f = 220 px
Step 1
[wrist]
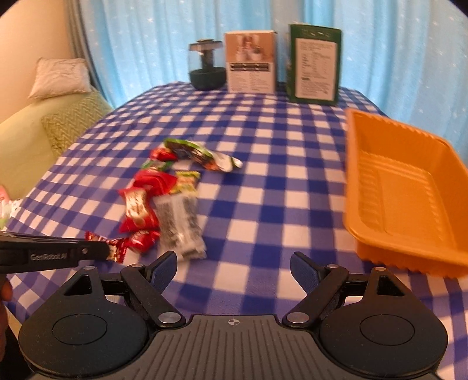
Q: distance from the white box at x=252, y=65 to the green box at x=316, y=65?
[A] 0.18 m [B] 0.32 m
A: [A]
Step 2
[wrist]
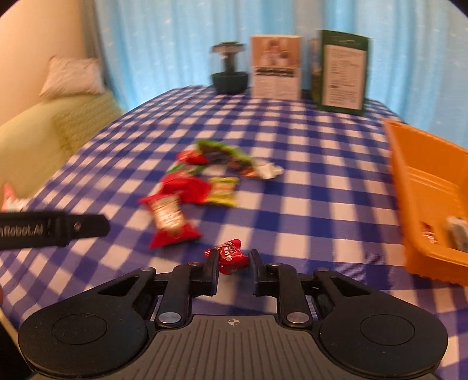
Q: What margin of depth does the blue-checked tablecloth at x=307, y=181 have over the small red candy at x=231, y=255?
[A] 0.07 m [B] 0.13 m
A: [B]
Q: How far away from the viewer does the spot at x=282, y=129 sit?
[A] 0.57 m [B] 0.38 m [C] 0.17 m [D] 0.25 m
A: [B]
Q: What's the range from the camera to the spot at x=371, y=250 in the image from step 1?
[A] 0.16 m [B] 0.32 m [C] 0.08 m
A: [A]
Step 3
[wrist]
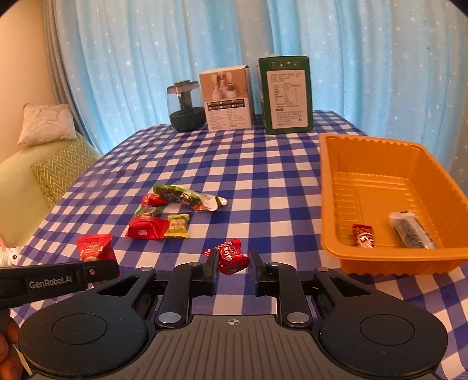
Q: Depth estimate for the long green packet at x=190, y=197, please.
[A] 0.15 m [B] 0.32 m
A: [B]
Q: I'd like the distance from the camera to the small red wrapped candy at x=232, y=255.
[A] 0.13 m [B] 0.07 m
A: [A]
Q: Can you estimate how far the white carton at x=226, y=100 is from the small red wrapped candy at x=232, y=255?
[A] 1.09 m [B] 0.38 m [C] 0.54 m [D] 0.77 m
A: [C]
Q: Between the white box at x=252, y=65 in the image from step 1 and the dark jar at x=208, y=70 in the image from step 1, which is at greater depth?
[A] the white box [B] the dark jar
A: [B]
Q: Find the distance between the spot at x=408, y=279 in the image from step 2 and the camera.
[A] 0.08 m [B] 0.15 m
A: [B]
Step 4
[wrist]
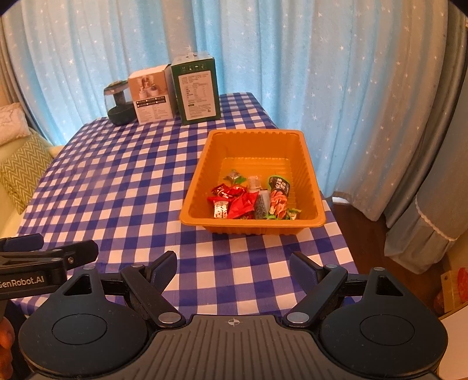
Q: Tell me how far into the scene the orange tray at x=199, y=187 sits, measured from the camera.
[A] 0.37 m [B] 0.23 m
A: [A]
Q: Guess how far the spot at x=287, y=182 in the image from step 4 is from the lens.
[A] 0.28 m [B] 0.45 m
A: [B]
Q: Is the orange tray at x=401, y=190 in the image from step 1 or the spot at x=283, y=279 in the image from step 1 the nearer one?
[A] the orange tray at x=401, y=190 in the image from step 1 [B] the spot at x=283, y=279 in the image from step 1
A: [B]
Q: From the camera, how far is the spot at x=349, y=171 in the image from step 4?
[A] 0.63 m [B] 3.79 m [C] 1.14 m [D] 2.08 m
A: [C]
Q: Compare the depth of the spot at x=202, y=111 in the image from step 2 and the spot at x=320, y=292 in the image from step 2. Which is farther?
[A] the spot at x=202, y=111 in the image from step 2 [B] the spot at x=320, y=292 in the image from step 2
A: [A]
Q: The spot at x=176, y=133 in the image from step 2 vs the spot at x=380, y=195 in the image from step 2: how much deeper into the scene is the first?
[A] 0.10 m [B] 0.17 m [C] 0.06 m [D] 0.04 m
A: [B]
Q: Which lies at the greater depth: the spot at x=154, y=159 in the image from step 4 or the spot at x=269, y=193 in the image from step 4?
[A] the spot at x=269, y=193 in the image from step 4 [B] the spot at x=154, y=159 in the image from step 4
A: [B]
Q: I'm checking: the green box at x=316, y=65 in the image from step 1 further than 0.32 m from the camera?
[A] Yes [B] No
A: [A]
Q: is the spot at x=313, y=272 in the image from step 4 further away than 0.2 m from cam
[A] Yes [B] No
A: [B]
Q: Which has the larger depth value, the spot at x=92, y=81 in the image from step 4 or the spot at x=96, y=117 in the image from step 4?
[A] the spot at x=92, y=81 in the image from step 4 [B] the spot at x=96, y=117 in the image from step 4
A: [B]
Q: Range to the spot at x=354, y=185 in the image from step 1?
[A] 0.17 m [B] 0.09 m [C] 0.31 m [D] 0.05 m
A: [A]
